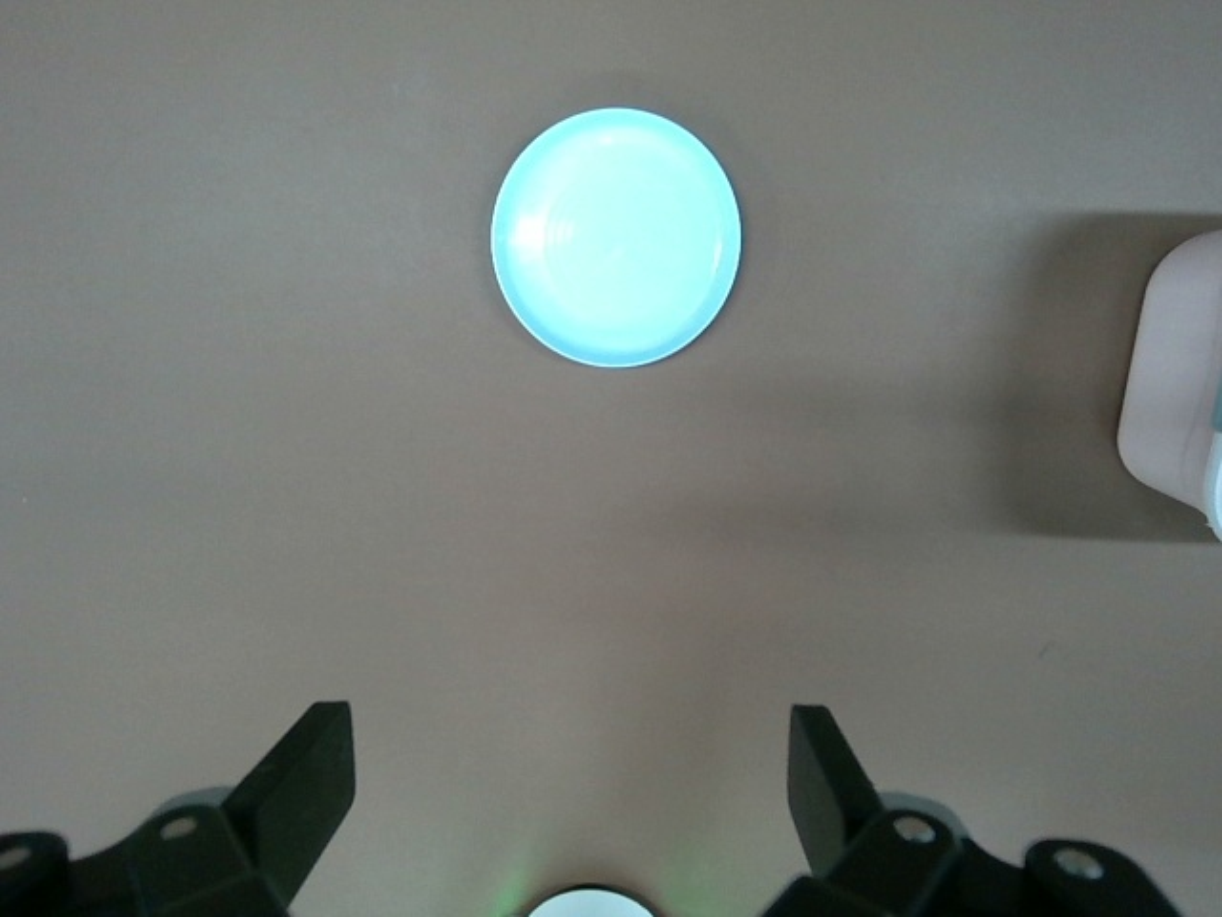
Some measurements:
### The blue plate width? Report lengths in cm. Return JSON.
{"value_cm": 18.6}

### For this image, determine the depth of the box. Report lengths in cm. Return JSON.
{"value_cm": 51.5}

